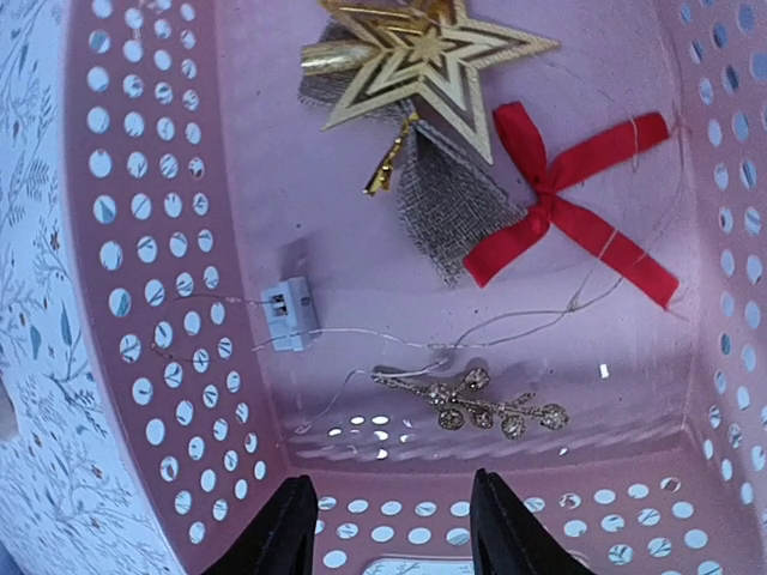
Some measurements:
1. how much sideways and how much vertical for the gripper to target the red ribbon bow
Right by 3.3 in; up by 3.1 in
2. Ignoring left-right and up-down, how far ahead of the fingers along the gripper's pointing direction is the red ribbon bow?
2.9 in
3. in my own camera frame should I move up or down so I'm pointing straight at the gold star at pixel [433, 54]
Up
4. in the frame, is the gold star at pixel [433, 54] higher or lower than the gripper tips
Higher
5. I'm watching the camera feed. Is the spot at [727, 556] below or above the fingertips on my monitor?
Below
